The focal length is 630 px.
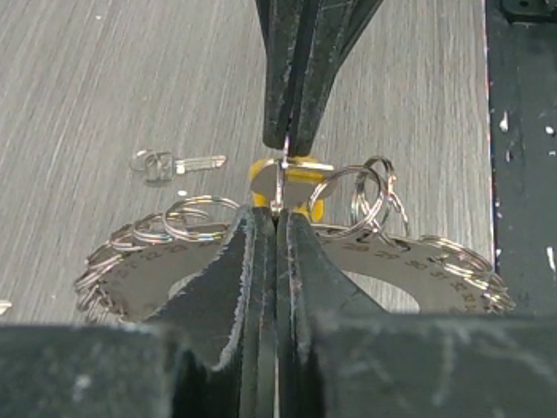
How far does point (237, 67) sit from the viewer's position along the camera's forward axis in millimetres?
434

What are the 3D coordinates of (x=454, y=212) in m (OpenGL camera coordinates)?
(0.105, -0.002, -0.373)

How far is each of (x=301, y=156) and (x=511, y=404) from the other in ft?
0.45

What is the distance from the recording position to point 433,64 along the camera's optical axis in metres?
0.42

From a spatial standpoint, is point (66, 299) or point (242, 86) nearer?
point (66, 299)

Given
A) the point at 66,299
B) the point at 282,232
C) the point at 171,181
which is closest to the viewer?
the point at 282,232

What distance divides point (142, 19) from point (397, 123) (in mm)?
208

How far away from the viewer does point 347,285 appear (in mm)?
97

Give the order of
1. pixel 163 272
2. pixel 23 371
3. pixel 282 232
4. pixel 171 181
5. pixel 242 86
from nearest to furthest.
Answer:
pixel 23 371, pixel 282 232, pixel 163 272, pixel 171 181, pixel 242 86

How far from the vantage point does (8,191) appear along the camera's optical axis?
0.40 meters

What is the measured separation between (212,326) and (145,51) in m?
0.40

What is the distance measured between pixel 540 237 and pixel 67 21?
14.41 inches

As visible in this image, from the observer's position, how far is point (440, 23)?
1.444ft

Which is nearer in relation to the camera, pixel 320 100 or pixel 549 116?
pixel 320 100

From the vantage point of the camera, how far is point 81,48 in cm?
45.2

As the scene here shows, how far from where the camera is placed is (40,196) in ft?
1.31

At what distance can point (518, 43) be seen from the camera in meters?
0.43

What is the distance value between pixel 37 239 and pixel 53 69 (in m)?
0.14

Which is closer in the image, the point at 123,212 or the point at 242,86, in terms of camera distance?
the point at 123,212

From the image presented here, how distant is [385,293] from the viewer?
34.3 cm

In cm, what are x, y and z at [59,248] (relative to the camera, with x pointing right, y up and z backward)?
(-13.1, -2.3, -38.1)

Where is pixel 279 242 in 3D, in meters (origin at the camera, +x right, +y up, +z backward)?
(0.000, -0.006, -0.123)

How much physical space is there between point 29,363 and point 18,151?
41.6 cm
